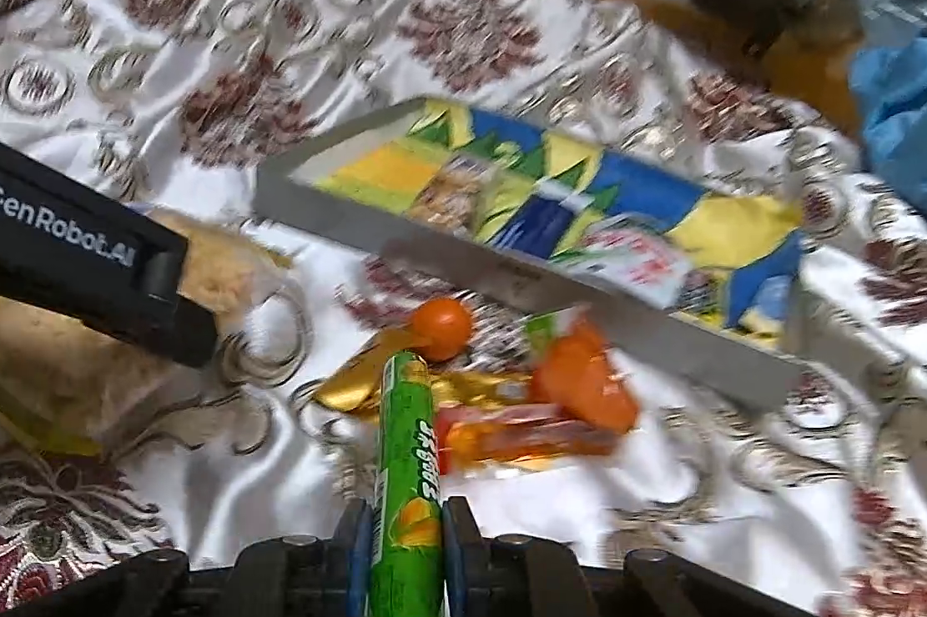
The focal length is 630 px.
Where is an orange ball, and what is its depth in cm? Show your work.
Pixel: (443, 325)
Opposite edges: (434, 299), (451, 358)
Size in the image = √((451 − 434)² + (358 − 299)²) = 61 px
True size ≈ 3.0 cm
Distance = focal length × true size / size in the image = 630 × 3.0 / 61 = 31.0 cm
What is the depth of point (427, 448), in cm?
14.1
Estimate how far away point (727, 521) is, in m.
0.229
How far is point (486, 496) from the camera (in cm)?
24.0
